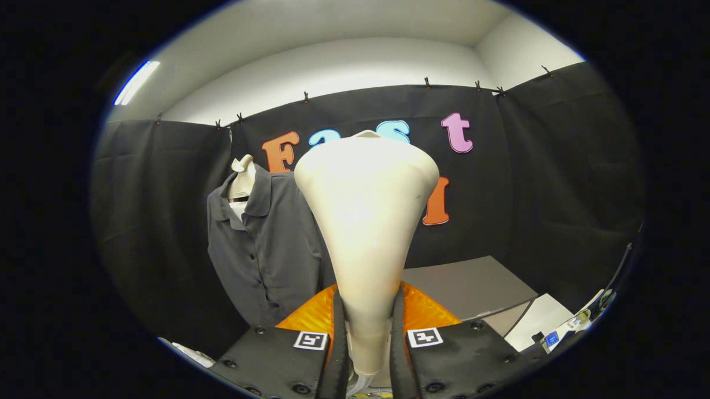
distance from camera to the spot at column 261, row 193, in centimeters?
48.0

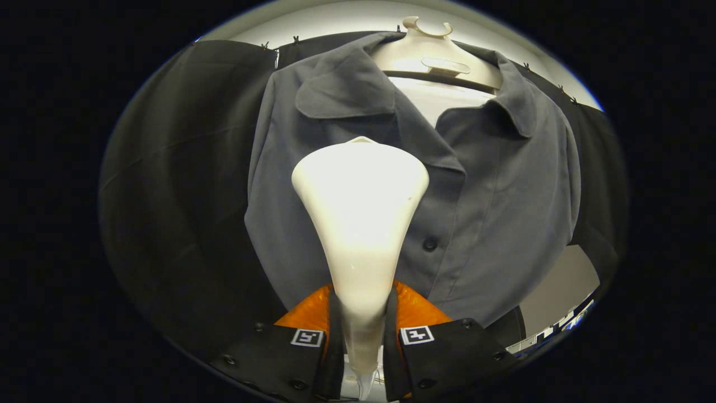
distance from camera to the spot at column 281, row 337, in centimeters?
5.6

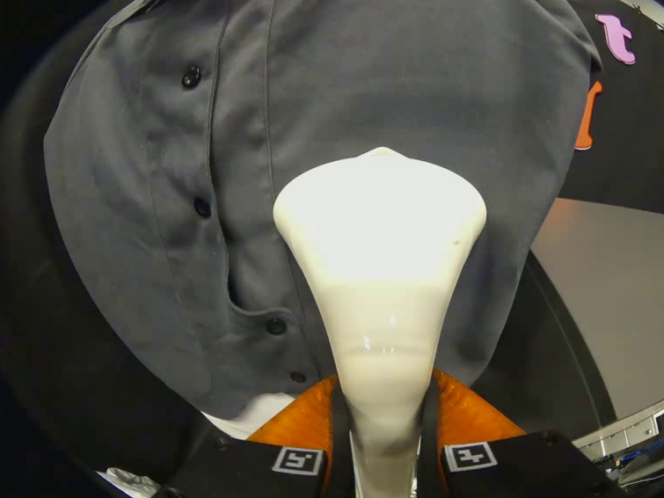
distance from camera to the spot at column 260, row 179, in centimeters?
17.0

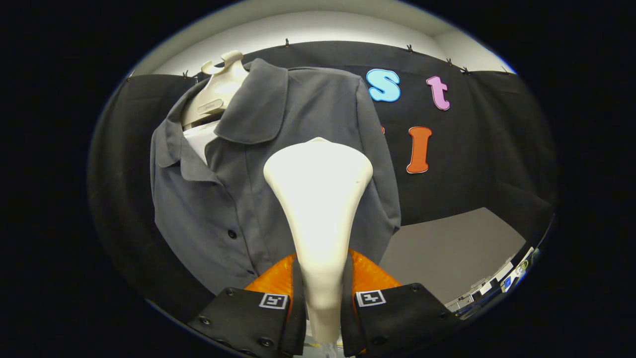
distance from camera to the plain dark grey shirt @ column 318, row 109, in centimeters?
17.7

